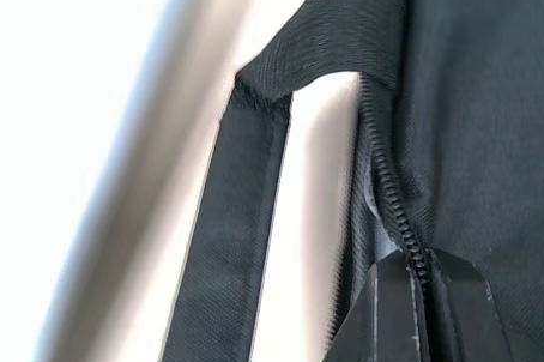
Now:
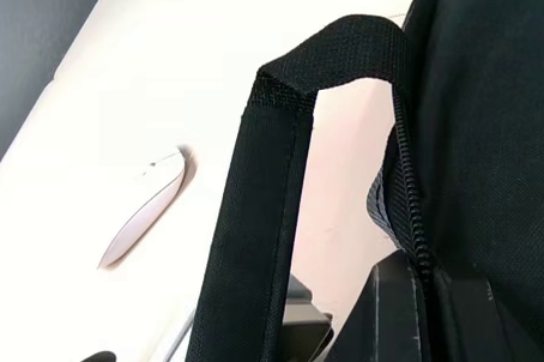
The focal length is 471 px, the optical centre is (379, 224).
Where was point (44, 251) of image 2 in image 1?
out of view
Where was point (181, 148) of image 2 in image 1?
out of view
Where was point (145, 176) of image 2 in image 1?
out of view
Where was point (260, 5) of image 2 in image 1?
out of view
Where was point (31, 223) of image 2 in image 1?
out of view
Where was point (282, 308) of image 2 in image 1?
on the gripper
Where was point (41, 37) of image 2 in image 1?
out of view
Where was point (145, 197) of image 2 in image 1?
out of view
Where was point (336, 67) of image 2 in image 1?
moved
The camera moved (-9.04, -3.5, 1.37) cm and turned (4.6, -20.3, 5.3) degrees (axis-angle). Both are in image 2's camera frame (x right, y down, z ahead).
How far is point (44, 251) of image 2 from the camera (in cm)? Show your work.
Match in image 1: out of view, so can't triangulate
Depth ≈ 40.6 cm
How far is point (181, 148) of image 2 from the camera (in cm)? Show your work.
Match in image 1: out of view, so can't triangulate
Depth ≈ 35.7 cm
